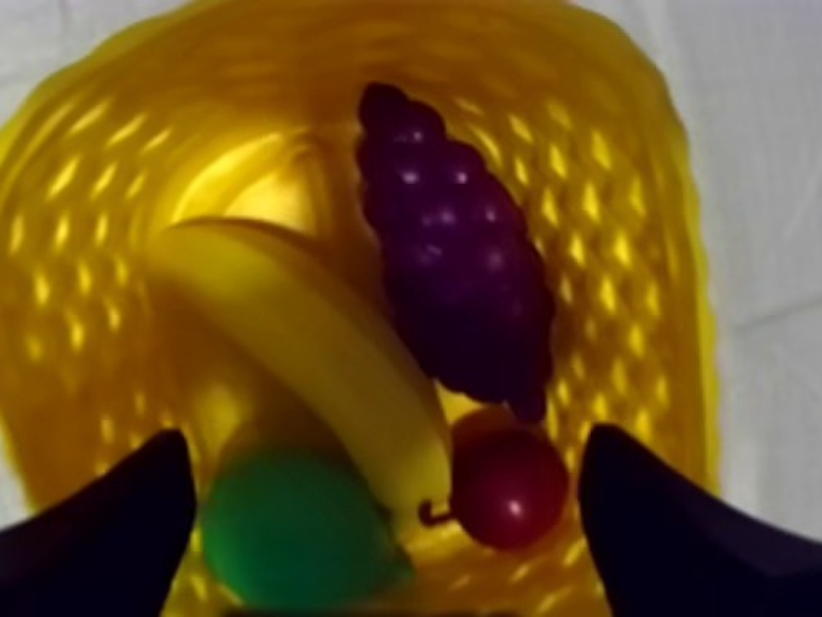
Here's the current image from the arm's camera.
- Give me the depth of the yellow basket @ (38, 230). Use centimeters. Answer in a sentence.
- The distance between the lens and the yellow basket @ (38, 230) is 15 centimeters.
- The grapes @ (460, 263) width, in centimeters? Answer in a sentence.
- The real-world width of the grapes @ (460, 263) is close to 5 centimeters.
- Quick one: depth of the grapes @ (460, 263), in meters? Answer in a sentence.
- From where the picture was taken, the grapes @ (460, 263) is about 0.19 meters away.
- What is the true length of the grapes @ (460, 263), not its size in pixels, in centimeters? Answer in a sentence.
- Judging from the image, the grapes @ (460, 263) is about 10 centimeters long.
